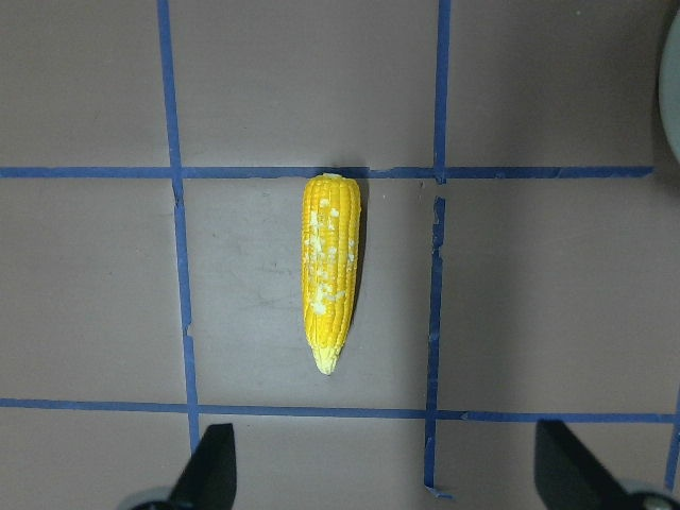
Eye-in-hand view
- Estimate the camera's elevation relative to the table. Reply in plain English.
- It's 448 mm up.
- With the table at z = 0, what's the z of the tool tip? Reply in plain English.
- The tips are 305 mm up.
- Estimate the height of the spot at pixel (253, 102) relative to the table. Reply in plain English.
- Its height is 0 mm.
